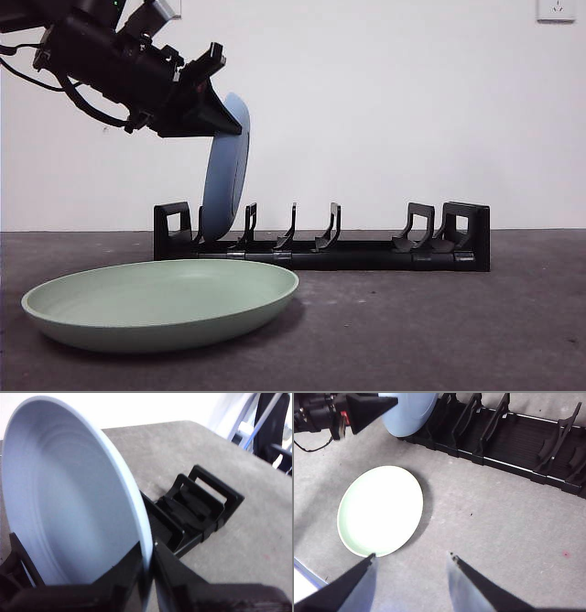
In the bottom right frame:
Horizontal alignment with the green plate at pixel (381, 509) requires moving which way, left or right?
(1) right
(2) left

(2) left

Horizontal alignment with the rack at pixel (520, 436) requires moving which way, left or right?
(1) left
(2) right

(2) right

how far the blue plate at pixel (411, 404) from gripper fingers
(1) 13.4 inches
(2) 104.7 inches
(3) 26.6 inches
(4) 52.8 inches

(1) 13.4 inches

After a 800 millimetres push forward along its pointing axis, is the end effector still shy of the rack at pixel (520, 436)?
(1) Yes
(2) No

(2) No

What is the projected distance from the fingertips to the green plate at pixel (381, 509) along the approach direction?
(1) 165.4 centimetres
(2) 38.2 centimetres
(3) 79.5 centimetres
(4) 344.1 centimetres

(2) 38.2 centimetres

